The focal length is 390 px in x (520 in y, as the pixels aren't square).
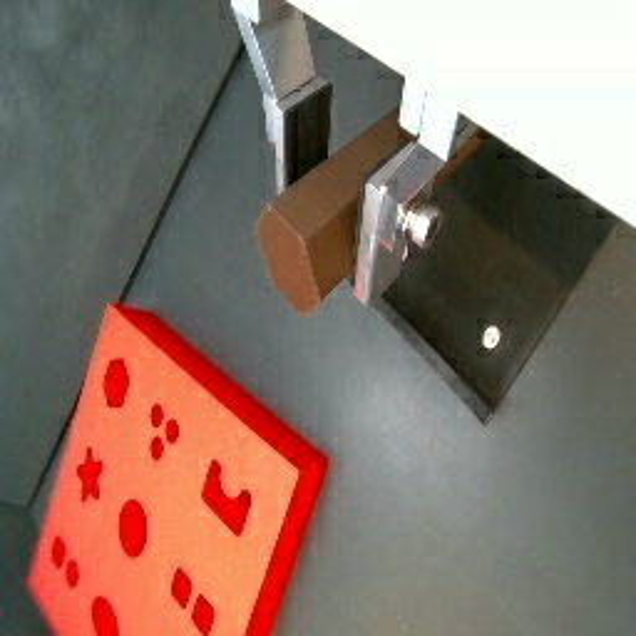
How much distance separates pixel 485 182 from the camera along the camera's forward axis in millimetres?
250

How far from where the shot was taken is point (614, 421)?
0.226 metres

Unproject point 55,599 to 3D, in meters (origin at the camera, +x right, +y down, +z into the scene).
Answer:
(-0.238, 0.196, 0.361)

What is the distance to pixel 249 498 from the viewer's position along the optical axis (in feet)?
1.016

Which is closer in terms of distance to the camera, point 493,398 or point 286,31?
point 286,31

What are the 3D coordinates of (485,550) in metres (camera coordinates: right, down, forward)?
(0.114, 0.112, 0.250)

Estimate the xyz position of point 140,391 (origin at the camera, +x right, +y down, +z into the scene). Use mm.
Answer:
(-147, 46, 334)

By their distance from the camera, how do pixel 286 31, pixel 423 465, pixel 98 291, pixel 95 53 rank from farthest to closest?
pixel 98 291, pixel 95 53, pixel 423 465, pixel 286 31

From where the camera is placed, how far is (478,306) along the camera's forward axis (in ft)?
0.849

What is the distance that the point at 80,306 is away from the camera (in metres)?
0.414

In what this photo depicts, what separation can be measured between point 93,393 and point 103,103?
20.5cm

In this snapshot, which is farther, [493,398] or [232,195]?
[232,195]

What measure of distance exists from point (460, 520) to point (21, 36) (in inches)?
18.07

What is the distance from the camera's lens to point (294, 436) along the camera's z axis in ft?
1.022

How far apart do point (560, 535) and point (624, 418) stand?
0.210 ft

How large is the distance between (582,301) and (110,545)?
1.271 ft

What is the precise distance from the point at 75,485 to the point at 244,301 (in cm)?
20.7

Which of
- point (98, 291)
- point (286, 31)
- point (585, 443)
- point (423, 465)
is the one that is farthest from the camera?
point (98, 291)

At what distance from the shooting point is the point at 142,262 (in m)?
0.419

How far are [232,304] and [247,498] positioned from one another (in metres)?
0.130

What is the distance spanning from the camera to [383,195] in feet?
0.353

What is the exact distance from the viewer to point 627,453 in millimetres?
222

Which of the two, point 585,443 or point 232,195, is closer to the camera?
point 585,443
